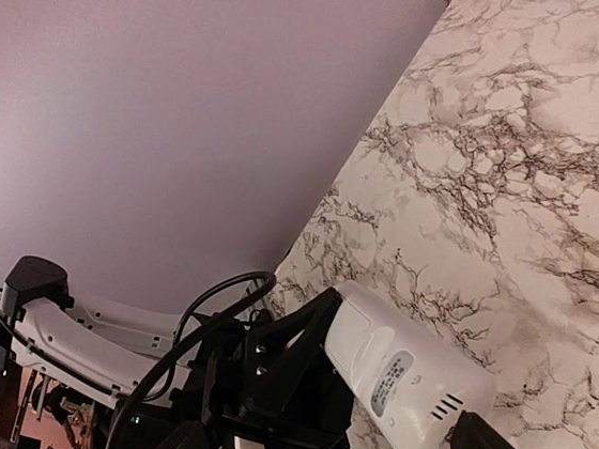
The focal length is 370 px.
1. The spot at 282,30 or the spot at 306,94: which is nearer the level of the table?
spot at 306,94
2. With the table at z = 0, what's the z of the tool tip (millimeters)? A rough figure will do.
235
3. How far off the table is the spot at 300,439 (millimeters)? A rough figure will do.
165
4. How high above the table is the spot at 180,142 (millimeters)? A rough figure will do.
258
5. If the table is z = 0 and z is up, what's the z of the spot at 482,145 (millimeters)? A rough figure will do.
0
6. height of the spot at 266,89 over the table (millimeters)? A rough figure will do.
175
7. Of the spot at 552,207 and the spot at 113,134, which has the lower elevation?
spot at 552,207
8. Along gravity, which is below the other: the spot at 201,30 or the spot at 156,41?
spot at 201,30
